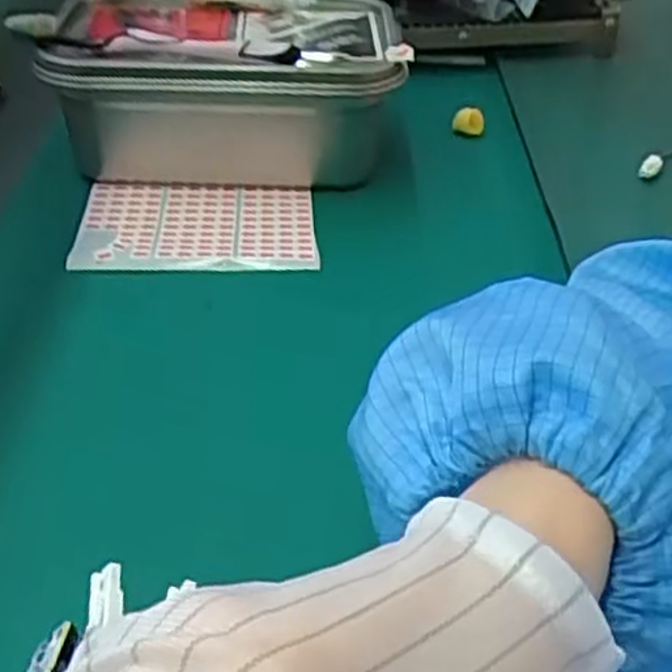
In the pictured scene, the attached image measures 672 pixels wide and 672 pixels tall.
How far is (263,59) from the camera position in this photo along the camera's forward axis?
570mm

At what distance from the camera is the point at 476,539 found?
188 millimetres

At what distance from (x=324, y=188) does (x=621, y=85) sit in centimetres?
31.6

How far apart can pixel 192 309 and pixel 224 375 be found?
5.3cm

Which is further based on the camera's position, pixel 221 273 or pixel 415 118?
pixel 415 118

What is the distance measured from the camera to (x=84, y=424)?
58.3 centimetres

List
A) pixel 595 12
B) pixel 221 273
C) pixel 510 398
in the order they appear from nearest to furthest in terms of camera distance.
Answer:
pixel 510 398, pixel 221 273, pixel 595 12

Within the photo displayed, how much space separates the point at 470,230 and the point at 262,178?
177 millimetres

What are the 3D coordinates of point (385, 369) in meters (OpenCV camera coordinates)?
(0.015, 0.010, 0.273)

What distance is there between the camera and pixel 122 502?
598mm

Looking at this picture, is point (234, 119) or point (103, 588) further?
point (234, 119)

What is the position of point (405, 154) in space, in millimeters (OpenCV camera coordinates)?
(50, -130, 656)

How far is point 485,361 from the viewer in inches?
9.56

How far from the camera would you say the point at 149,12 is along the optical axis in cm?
65.6

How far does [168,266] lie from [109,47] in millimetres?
145

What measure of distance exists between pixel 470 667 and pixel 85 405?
0.457 metres

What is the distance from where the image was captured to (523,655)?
16.9 cm

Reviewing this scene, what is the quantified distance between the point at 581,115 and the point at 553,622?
0.656 m

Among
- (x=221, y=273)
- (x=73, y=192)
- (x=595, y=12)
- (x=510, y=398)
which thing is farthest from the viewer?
(x=595, y=12)

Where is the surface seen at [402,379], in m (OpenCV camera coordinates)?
(0.020, 0.013, 0.269)

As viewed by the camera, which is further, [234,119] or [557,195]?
[557,195]

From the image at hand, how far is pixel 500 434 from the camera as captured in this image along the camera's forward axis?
238 millimetres

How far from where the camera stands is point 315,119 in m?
0.590
